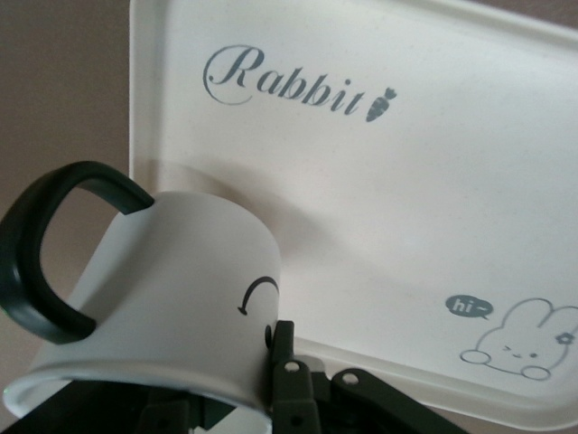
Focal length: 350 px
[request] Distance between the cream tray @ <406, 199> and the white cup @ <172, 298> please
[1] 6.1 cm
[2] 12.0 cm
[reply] [2]
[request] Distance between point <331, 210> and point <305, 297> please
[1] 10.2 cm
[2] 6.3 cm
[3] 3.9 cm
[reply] [2]
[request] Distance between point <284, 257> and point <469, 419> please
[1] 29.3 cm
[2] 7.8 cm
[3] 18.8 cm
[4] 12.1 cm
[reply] [3]
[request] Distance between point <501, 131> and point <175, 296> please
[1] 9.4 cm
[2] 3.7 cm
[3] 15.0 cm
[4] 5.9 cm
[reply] [3]
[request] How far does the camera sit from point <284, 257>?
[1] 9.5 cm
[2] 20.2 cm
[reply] [2]
